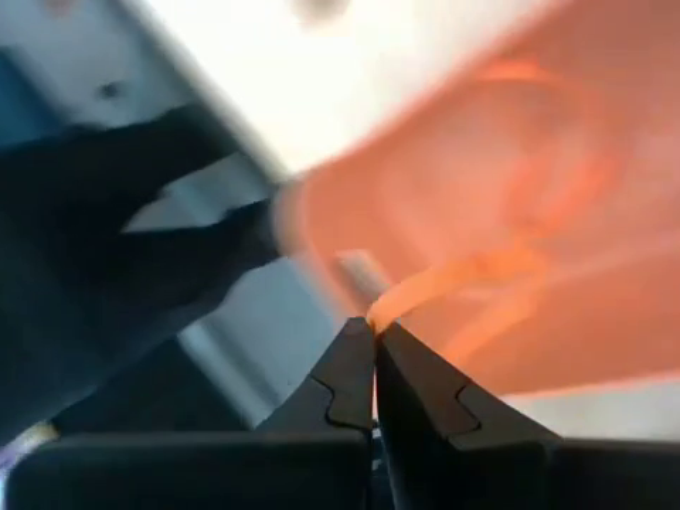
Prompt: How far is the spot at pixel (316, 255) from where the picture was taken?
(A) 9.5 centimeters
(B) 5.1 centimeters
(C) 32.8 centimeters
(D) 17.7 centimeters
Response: (D)

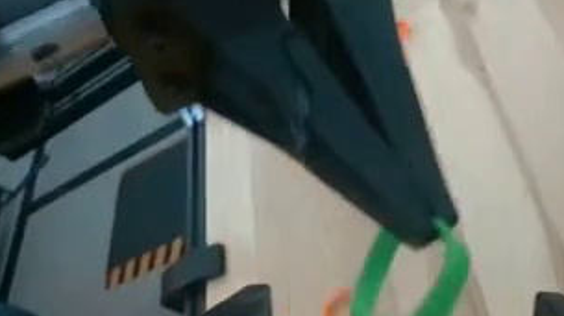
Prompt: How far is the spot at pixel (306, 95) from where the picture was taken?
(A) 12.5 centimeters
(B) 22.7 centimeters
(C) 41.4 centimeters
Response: (A)

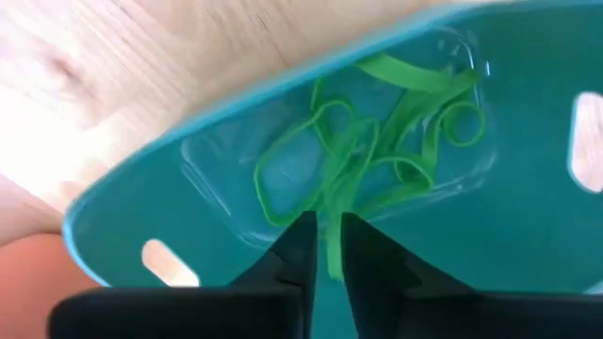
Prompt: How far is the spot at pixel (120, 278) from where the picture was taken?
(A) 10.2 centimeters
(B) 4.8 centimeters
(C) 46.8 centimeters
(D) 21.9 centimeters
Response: (A)

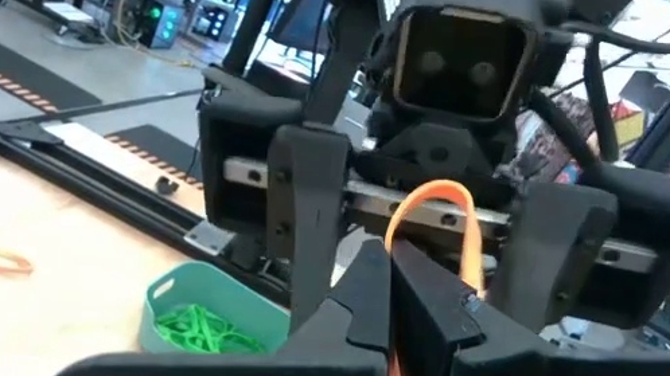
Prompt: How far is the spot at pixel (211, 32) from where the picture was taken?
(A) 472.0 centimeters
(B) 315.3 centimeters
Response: (A)

